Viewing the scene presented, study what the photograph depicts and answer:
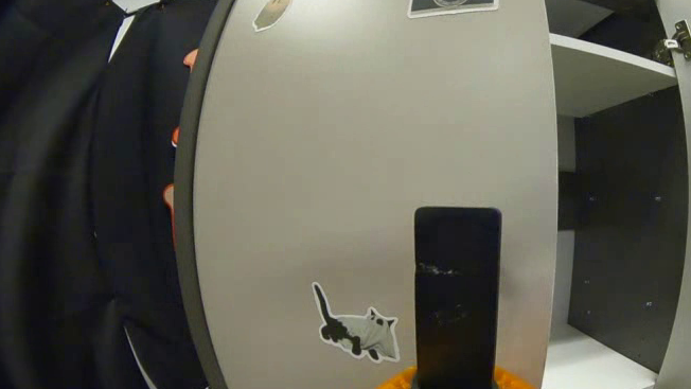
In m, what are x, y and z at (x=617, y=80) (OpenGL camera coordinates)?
(0.316, 0.170, -0.292)

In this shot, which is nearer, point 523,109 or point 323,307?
point 523,109

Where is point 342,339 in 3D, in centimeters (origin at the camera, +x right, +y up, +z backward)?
(-0.7, -9.6, -18.4)

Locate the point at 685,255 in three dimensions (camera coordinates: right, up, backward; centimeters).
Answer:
(36.9, -7.9, -22.9)

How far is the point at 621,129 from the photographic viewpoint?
0.367 meters

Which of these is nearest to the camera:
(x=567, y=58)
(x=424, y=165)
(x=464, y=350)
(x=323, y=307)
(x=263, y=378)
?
(x=464, y=350)

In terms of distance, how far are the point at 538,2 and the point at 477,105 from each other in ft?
0.266

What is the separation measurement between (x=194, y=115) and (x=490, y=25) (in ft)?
0.741

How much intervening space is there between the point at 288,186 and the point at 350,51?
9.8 centimetres

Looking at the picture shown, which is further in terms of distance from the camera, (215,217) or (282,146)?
(215,217)

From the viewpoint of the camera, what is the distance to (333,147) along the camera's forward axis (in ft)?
0.625

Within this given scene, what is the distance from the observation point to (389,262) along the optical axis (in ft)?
0.560

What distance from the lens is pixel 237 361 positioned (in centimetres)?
23.4

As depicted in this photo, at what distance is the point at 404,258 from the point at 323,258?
0.162ft

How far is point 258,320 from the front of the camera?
8.65 inches

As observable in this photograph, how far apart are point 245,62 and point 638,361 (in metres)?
0.612

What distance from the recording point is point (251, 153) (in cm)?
22.2

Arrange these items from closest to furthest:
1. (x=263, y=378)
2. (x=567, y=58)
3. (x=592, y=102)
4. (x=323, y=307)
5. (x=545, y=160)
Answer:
(x=545, y=160), (x=323, y=307), (x=263, y=378), (x=567, y=58), (x=592, y=102)

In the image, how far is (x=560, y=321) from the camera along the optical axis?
1.692 ft

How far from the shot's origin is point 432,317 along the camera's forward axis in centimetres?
10.8

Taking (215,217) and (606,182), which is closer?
(215,217)

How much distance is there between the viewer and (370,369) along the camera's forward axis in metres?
0.174

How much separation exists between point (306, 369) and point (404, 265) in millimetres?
113
